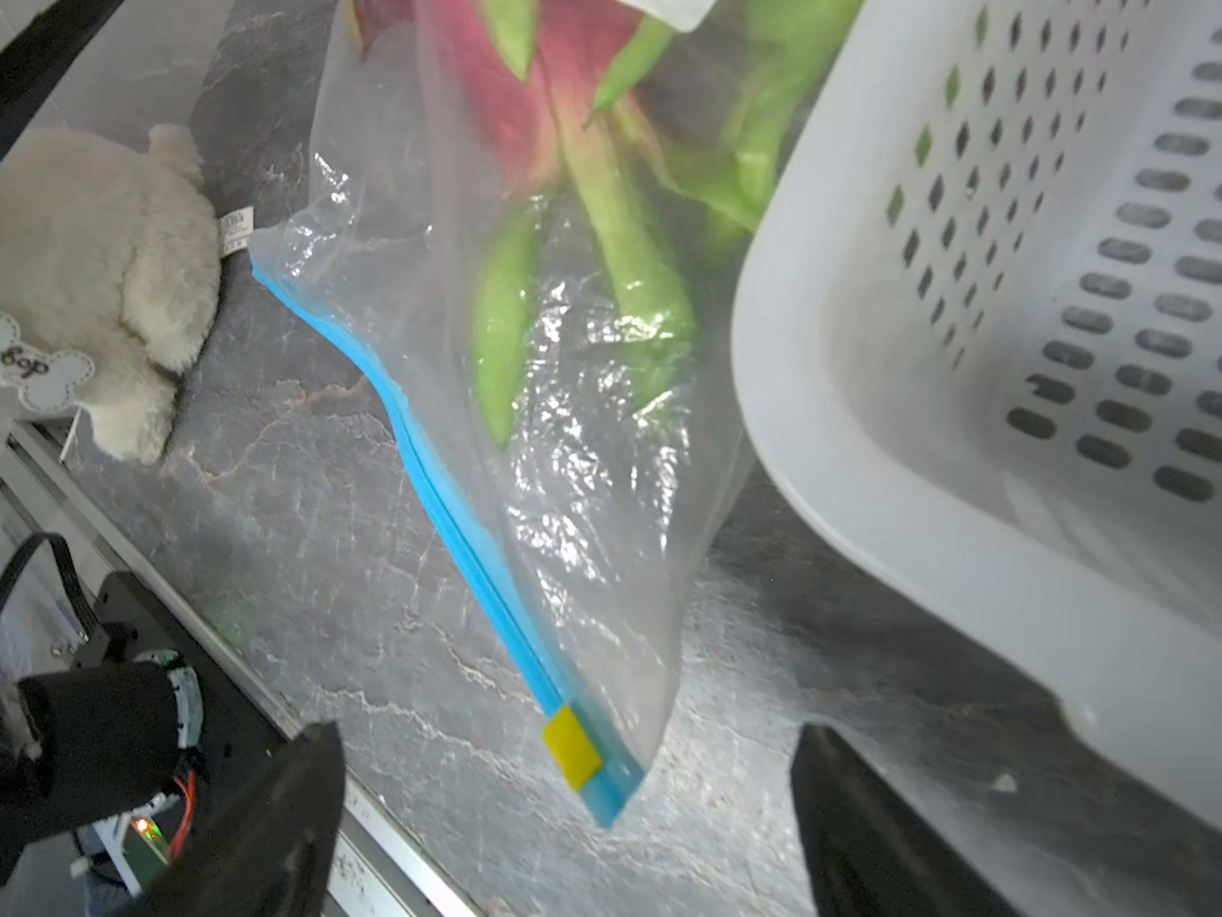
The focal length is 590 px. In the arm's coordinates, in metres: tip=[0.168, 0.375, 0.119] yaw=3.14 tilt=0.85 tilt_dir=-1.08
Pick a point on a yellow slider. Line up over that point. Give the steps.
Yellow slider: pixel (572, 748)
Going straight down, the gripper lands at: (740, 669)
Error right in the image ≈ -0.018 m
Error up in the image ≈ -0.008 m
Image right, in the arm's axes = (cos(yaw), sin(yaw)) = (cos(3.14), sin(3.14)) = (-1.000, 0.002)
Image up, in the arm's axes = (-sin(yaw), cos(yaw)) = (-0.002, -1.000)
Move = error right × image right + error up × image up = -0.018 × (-1.000, 0.002) + (-0.008) × (-0.002, -1.000) = (0.018, 0.008) m
Goal = tip + move = (0.168, 0.375) + (0.018, 0.008) = (0.186, 0.383) m
Length of the move = √(0.018² + 0.008²) = 0.01970 m
Already lined up (within 0.02 m)? 0.01970 < 0.02, so yes
